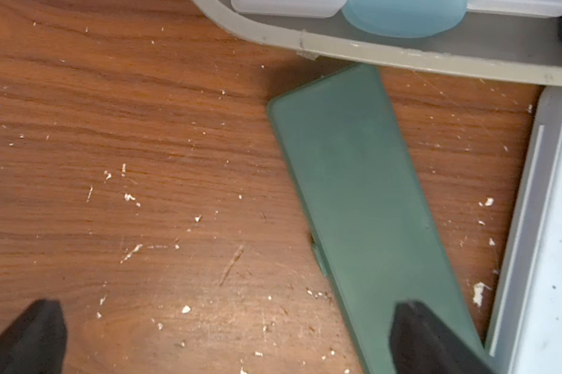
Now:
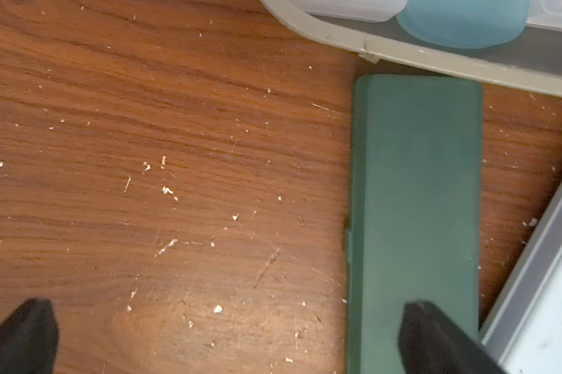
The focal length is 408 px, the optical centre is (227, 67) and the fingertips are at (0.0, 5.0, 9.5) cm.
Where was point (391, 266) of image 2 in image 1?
[350, 255]
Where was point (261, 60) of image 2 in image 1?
[214, 63]
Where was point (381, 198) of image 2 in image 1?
[320, 195]
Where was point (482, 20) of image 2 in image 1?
[424, 9]
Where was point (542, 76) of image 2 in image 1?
[476, 61]
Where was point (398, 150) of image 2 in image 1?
[321, 149]
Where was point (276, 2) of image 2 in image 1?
[212, 6]
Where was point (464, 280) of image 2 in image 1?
[435, 264]
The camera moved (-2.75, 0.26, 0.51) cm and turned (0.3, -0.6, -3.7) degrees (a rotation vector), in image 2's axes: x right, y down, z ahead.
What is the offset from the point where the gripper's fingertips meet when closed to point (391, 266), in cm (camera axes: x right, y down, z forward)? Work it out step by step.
Same point in image 1: (350, 255)
Lens distortion: small
Corrected for the turn = (350, 255) rotated by (-0.3, 0.6, 3.7) degrees = (342, 266)
Parallax in x = 342 − 391 = -49 px
Pixels from centre = 342 − 227 = 115 px
Depth = (focal length × move right − pixels from centre × move ahead) / parallax = (408 × (-2.75) − 115 × 0.51) / (-49) = (-1122 − 58.65) / (-49) = -1180.65 / (-49) = 24.1 cm
Right of the camera ≈ 9.7 cm
Down from the camera ≈ 11.0 cm
Offset = (right, down, depth) − fingertips = (9.7, 11.0, 24.1) − (0.0, 5.0, 9.5) = (9.7, 6.0, 14.6) cm
Is that point where the fingertips would close? no
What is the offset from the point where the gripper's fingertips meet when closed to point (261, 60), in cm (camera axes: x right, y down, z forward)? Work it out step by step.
Same point in image 1: (214, 63)
Lens distortion: small
Corrected for the turn = (214, 63) rotated by (-0.3, 0.6, 3.7) degrees = (218, 64)
Parallax in x = 218 − 261 = -43 px
Pixels from centre = 218 − 227 = -9 px
Depth = (focal length × move right − pixels from centre × move ahead) / parallax = (408 × (-2.75) − (-9) × 0.51) / (-43) = (-1122 − (-4.59)) / (-43) = -1117.41 / (-43) = 26.0 cm
Right of the camera = (x − centre x) × depth / focal length = (261 − 227) × 26.0 / 408 = 2.2 cm
Down from the camera = (y − centre y) × depth / focal length = (60 − 67) × 26.0 / 408 = -0.4 cm
Offset = (right, down, depth) − fingertips = (2.2, -0.4, 26.0) − (0.0, 5.0, 9.5) = (2.2, -5.4, 16.5) cm
Is that point where the fingertips would close? no
